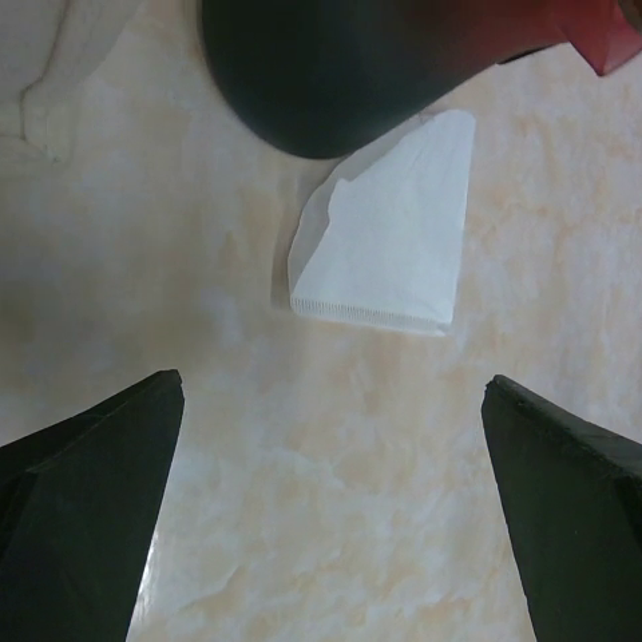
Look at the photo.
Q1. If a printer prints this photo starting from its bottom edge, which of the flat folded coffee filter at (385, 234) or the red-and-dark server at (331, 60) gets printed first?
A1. the flat folded coffee filter

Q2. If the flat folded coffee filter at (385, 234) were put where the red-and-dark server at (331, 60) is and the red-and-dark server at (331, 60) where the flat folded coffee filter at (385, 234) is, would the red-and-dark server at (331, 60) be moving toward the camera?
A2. no

